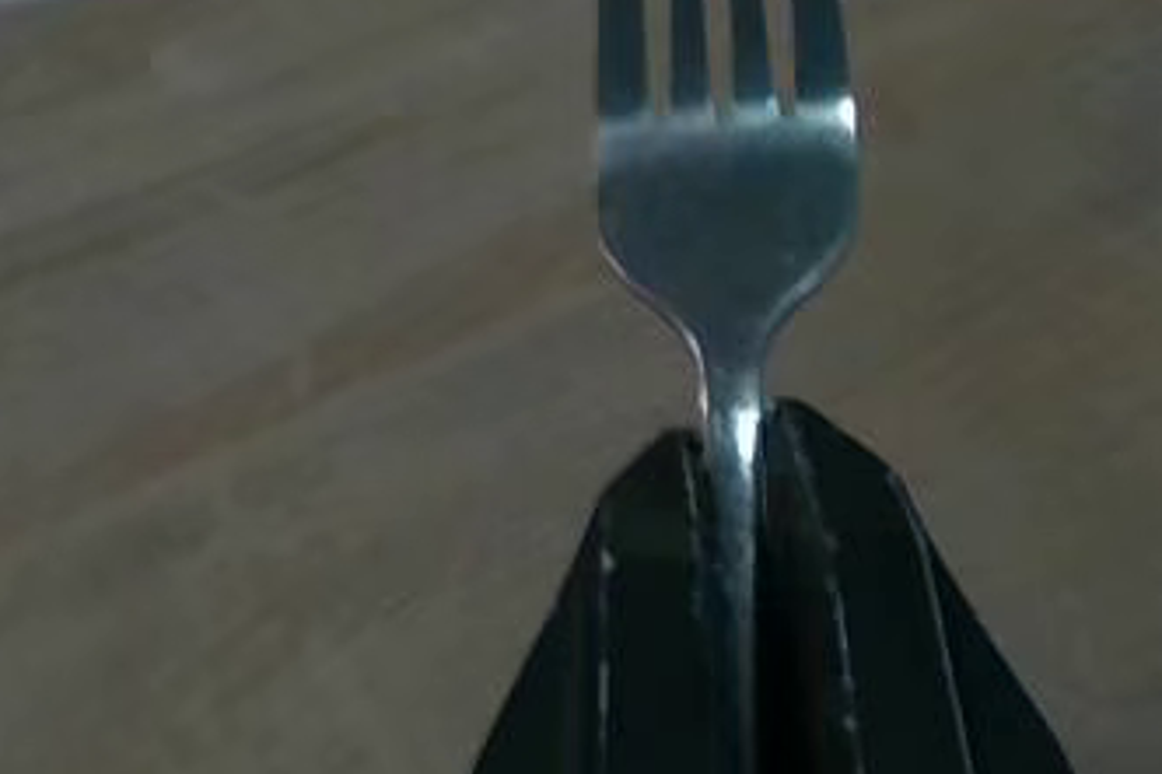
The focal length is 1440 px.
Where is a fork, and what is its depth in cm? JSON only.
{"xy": [726, 197], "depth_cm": 12.2}
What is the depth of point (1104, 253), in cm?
35.7
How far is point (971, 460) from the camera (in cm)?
30.6
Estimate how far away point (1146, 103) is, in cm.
40.7
